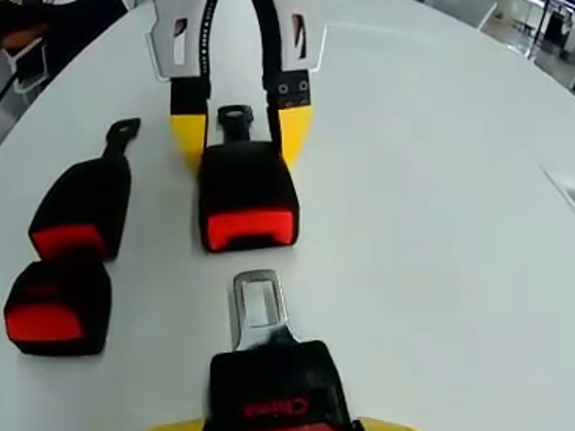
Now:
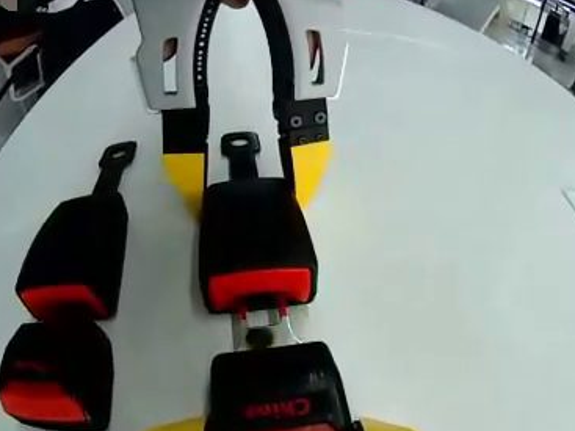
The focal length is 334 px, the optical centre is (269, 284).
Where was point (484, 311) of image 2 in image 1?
[461, 262]
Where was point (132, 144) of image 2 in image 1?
[136, 121]
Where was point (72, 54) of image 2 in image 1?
[77, 47]
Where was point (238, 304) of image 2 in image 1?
[232, 244]
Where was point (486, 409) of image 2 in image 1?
[464, 349]
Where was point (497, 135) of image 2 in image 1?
[482, 116]
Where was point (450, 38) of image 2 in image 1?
[445, 31]
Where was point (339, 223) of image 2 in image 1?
[322, 183]
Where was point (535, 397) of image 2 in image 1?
[514, 344]
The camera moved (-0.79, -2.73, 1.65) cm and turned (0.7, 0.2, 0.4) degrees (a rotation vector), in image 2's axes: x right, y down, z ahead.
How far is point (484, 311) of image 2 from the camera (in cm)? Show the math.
In image 1: (461, 262)
Lens distortion: too large to triangulate
Depth by eye ≈ 16.0 cm
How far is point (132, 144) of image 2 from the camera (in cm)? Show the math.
In image 1: (136, 121)
Lens distortion: too large to triangulate
Depth by eye ≈ 22.4 cm
